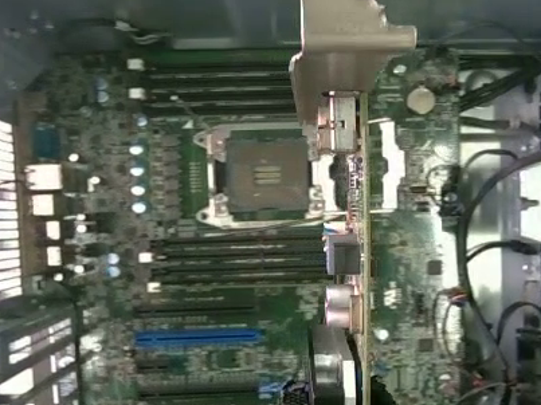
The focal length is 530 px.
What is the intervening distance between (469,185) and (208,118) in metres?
0.199

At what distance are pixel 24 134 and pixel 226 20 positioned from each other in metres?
0.157

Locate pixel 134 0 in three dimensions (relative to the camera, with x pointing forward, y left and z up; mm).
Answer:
(306, 74, 110)

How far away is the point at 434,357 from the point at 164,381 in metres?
0.202

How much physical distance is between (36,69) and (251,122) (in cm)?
14.1

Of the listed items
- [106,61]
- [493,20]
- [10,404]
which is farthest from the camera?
[106,61]

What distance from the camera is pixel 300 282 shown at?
0.385 meters

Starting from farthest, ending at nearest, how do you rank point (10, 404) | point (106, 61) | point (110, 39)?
point (106, 61)
point (110, 39)
point (10, 404)

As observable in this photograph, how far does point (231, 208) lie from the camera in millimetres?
387

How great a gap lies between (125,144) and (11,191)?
0.082 metres

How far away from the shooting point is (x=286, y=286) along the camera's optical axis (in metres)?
0.386

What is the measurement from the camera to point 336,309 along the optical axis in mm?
151

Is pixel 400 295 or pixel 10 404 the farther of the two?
pixel 400 295

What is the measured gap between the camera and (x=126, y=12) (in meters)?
0.330

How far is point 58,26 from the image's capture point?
0.343m

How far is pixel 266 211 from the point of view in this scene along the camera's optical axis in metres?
0.388

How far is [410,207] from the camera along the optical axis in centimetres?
38.6

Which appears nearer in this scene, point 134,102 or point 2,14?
point 2,14

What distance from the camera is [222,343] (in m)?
0.387

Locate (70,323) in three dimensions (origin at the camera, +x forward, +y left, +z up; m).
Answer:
(0.380, 0.142, -0.087)

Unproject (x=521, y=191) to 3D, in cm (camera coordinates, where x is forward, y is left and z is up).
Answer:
(30.5, -14.9, 0.7)

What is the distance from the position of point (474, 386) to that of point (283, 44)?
0.288 m

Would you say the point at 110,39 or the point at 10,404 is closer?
the point at 10,404
